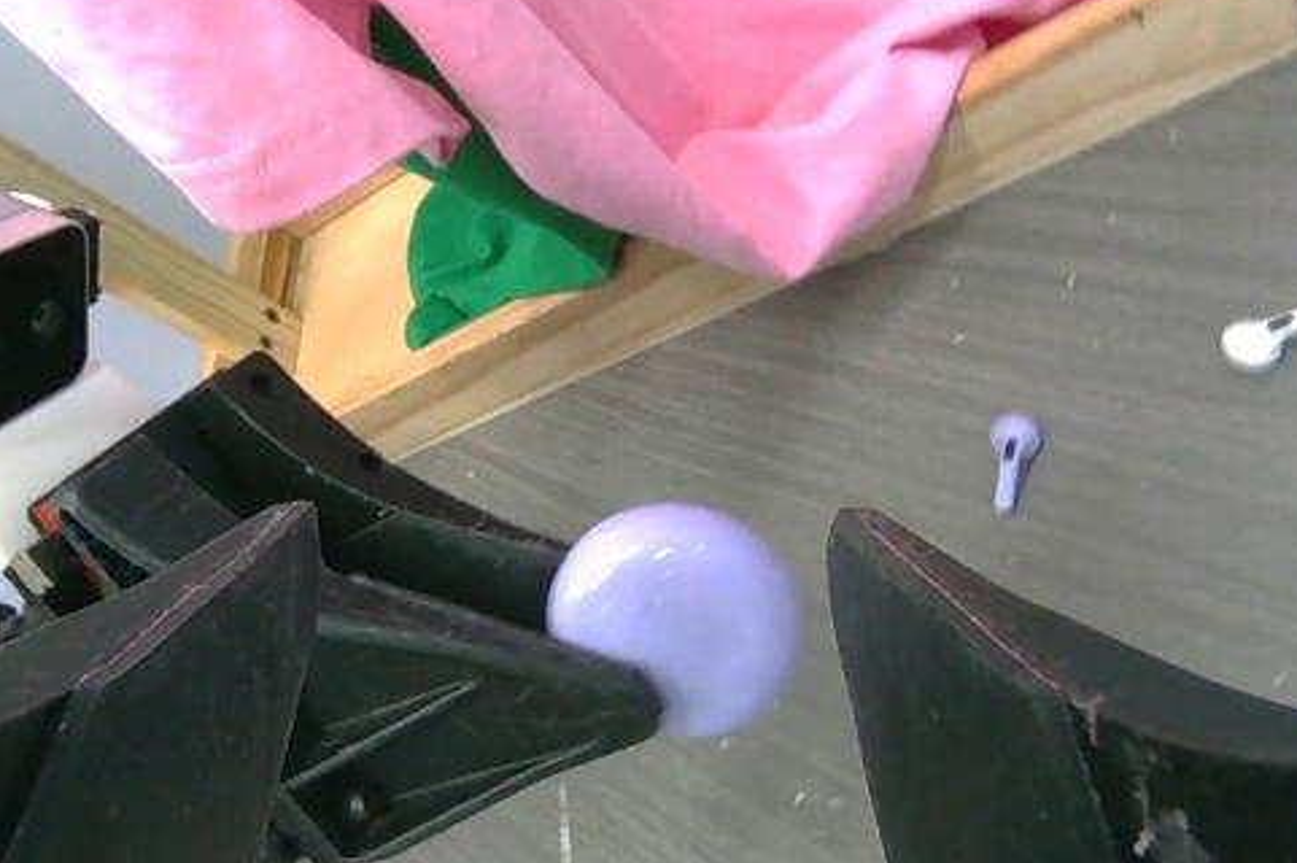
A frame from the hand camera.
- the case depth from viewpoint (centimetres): 19.9
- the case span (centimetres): 4.8
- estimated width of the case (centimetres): 3.4
